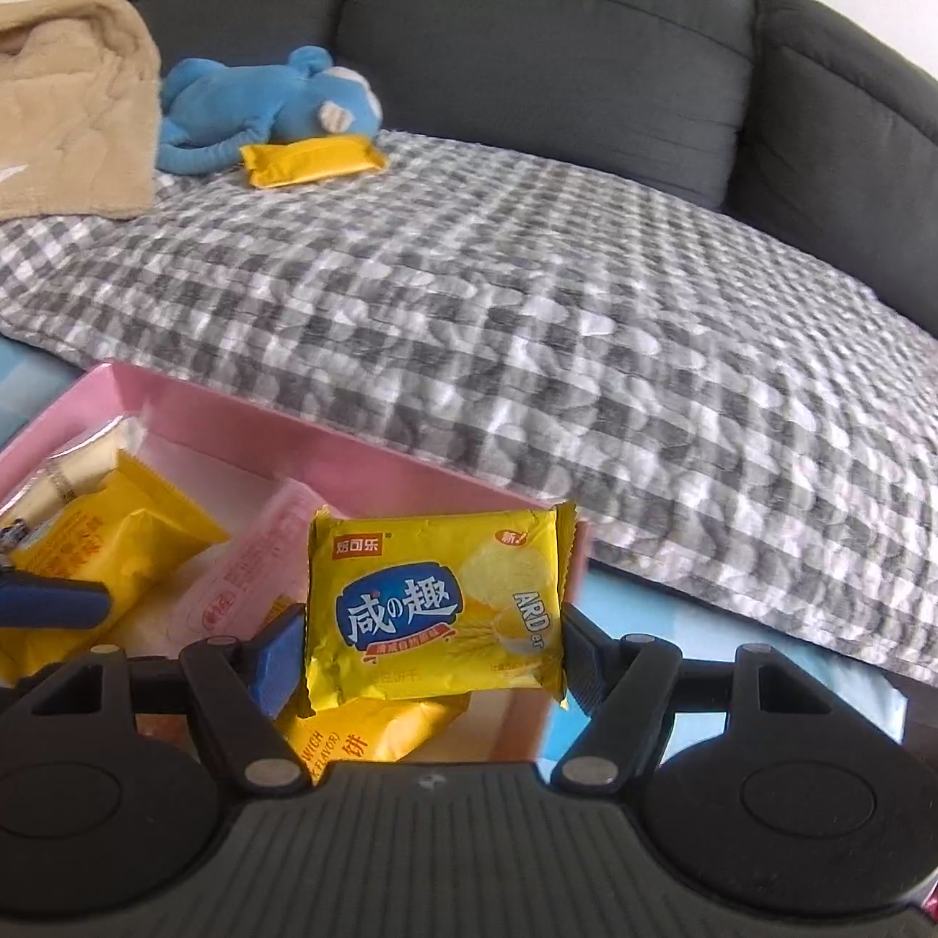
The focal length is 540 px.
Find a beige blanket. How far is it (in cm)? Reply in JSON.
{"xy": [67, 102], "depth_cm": 42.3}
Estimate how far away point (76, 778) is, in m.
0.047
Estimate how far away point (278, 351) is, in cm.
26.8
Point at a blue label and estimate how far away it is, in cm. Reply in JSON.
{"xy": [404, 607], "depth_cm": 12.8}
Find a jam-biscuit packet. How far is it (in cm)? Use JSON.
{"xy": [440, 604], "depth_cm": 12.8}
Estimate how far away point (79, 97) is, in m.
0.437
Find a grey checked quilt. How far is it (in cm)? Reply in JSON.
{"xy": [765, 444], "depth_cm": 22.8}
